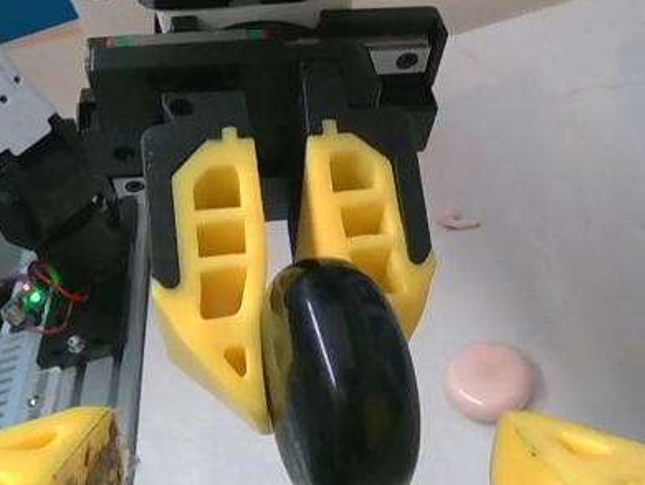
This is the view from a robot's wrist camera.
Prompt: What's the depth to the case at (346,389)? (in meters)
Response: I'd estimate 0.112 m.

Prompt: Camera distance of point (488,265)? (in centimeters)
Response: It's roughly 46.9 cm from the lens.

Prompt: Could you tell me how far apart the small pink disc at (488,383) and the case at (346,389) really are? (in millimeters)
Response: approx 286 mm

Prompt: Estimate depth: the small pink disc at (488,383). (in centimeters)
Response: Somewhere near 37.8 cm.

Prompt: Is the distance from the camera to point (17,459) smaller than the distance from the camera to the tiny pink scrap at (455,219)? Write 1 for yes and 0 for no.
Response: 1

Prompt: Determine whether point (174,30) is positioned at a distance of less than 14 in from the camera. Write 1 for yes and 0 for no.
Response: 1

